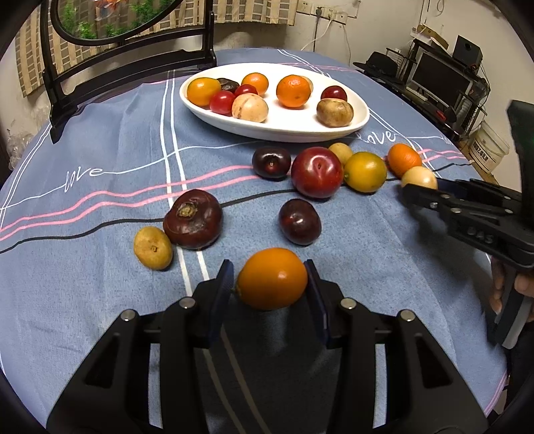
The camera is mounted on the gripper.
What's the grasp width for the orange fruit at pixel (273, 277)? Answer: 0.038 m
Which is at a greater distance from the camera, the white plate at pixel (286, 130) or the orange fruit at pixel (273, 277)? Answer: The white plate
